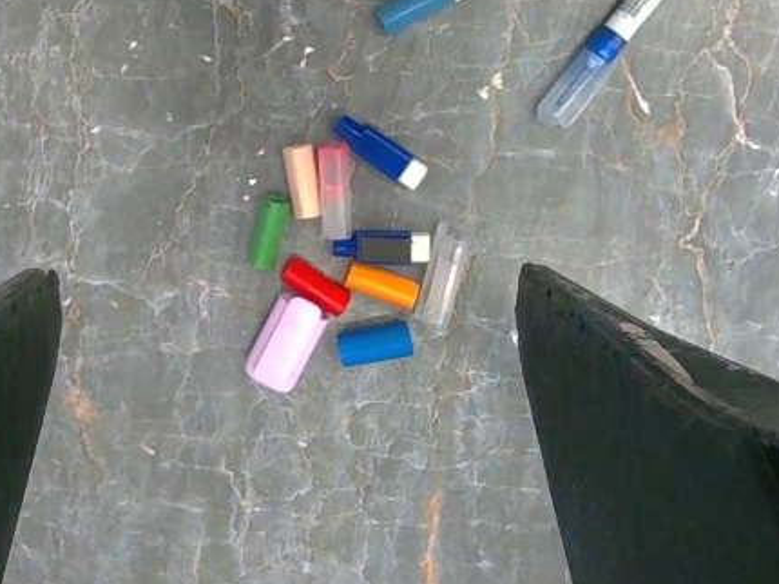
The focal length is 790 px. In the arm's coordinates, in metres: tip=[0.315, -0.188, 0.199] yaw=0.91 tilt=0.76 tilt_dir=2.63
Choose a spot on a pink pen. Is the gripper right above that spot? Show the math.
Pink pen: at (296, 323)
Going straight down, the gripper lands at: (349, 174)
Error right in the image ≈ -0.021 m
Error up in the image ≈ -0.062 m
Image right, in the arm's axes = (cos(yaw), sin(yaw)) = (cos(0.91), sin(0.91)) = (0.614, 0.790)
Image up, in the arm's axes = (-sin(yaw), cos(yaw)) = (-0.790, 0.614)
Move = error right × image right + error up × image up = -0.021 × (0.614, 0.790) + (-0.062) × (-0.790, 0.614) = (0.036, -0.055) m
Target = tip + move = (0.315, -0.188) + (0.036, -0.055) = (0.351, -0.243) m
Distance to move = √(0.036² + (-0.055)²) = 0.066 m
Lined up (within 0.02 m)? 0.066 ≥ 0.02, so no
